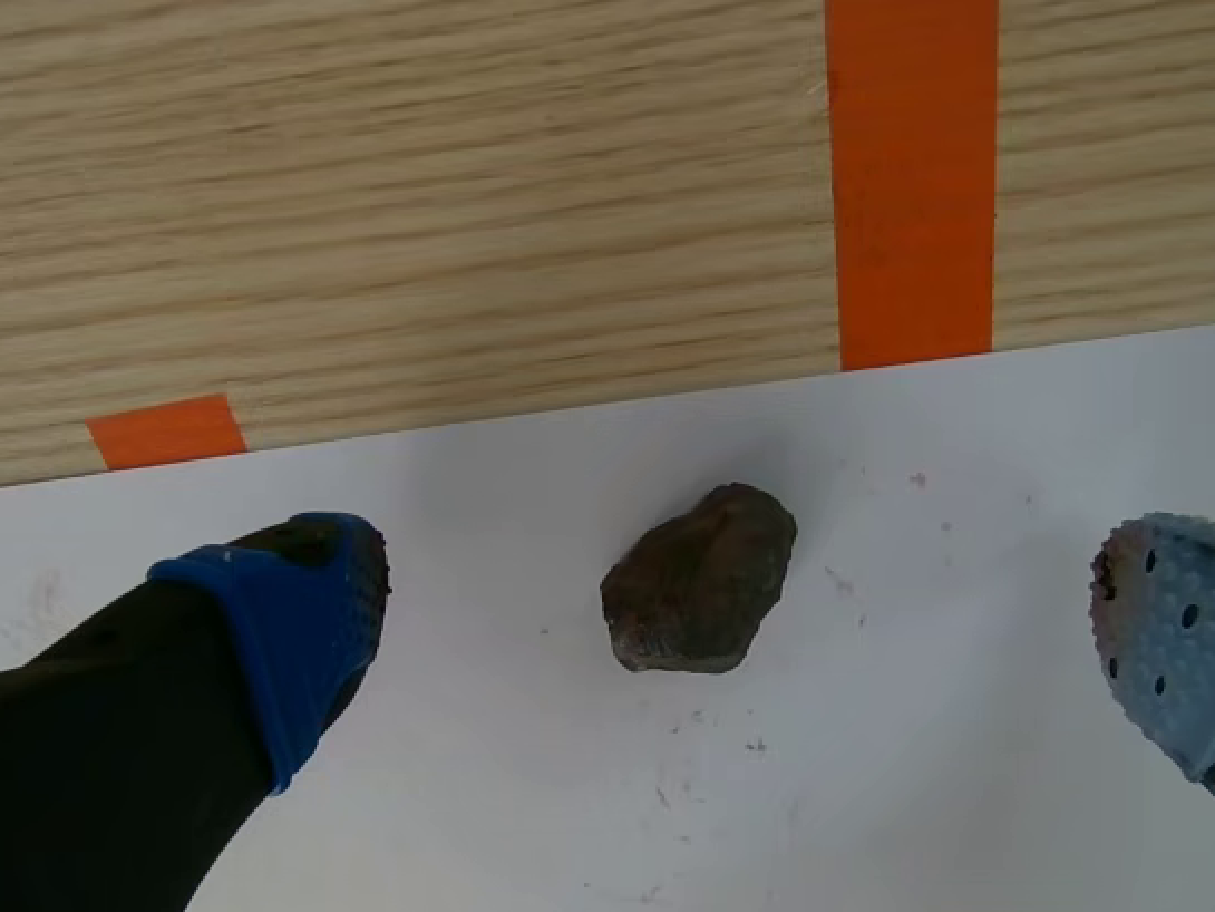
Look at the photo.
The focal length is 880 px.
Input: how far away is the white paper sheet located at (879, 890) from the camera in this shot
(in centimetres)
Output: Looks like 15.5 centimetres.
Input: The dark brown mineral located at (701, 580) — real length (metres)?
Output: I make the dark brown mineral located at (701, 580) about 0.030 metres.
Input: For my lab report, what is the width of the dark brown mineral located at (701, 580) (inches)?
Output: It's about 0.8 inches across.
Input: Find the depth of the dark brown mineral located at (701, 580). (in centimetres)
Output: I'd estimate 11.0 centimetres.
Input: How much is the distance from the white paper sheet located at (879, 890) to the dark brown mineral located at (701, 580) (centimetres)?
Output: 8.0 centimetres
